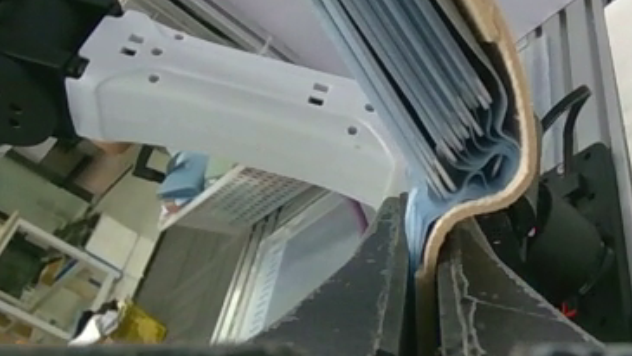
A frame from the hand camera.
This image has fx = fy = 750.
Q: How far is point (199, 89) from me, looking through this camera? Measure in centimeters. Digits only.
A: 40.9
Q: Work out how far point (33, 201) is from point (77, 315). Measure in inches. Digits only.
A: 28.1
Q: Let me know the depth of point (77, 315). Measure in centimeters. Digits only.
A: 449.3
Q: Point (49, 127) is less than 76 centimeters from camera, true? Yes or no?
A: Yes
